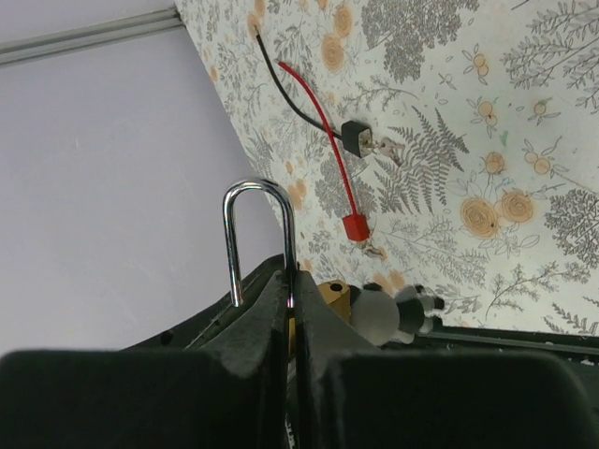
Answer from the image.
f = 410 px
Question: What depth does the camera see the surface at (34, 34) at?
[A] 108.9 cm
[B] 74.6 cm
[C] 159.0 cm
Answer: B

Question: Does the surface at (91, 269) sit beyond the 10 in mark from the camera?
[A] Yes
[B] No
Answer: A

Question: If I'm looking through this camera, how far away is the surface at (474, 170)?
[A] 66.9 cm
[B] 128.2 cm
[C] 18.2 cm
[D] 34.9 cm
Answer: D

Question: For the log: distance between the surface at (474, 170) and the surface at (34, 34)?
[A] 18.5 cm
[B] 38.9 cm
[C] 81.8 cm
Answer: C

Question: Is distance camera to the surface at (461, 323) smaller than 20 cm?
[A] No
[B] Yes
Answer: A

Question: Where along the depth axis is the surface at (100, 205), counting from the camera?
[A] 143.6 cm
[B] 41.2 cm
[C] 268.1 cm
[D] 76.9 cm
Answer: D

